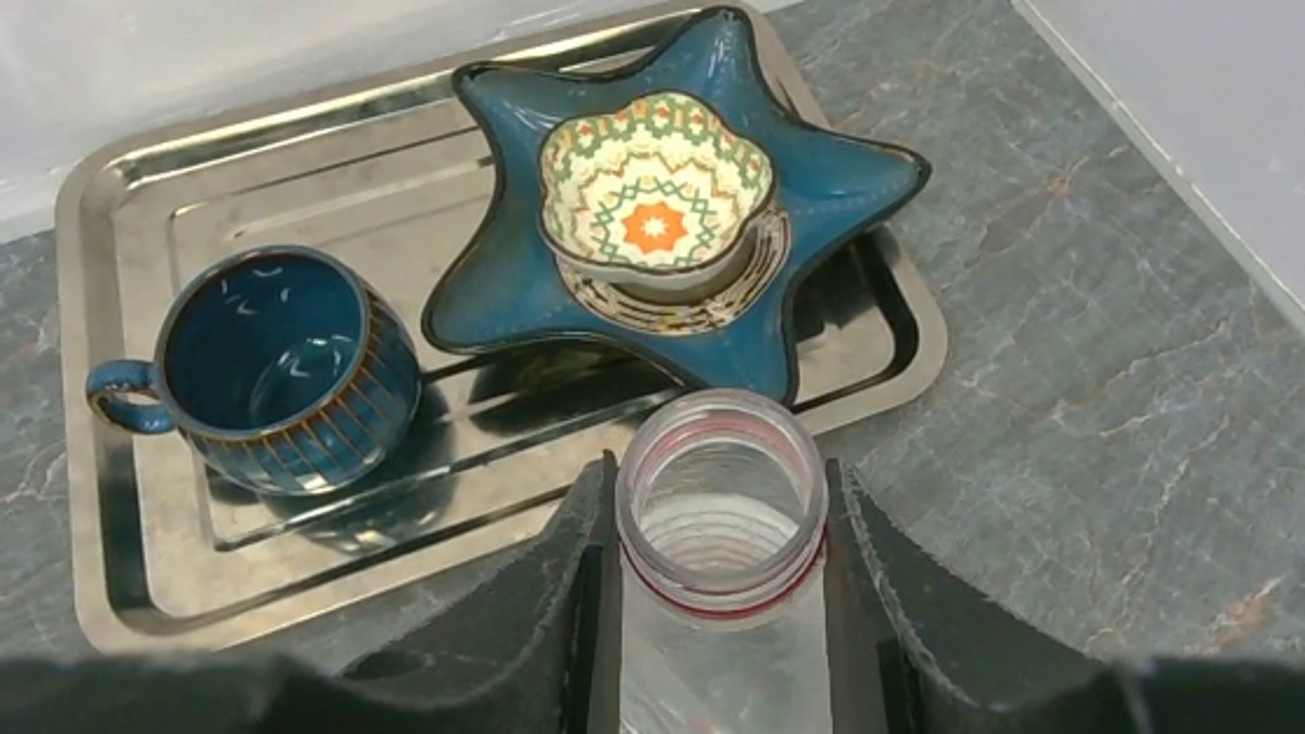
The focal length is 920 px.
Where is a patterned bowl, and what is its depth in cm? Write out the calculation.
Location: (658, 195)
Endpoints: (543, 194), (772, 194)
Apparent span = 772 - 543 = 229 px
Physical span ≈ 9.4 cm
Depth = focal length × physical span / apparent span = 920 × 9.4 / 229 = 37.8 cm
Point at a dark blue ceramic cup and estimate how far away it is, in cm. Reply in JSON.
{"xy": [284, 370], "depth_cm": 36.8}
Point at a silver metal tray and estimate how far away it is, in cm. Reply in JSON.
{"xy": [370, 171], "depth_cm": 43.8}
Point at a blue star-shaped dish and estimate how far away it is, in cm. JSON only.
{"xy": [501, 298], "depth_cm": 37.4}
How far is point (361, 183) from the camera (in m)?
0.43
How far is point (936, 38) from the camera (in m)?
0.49
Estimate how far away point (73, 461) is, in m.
0.35
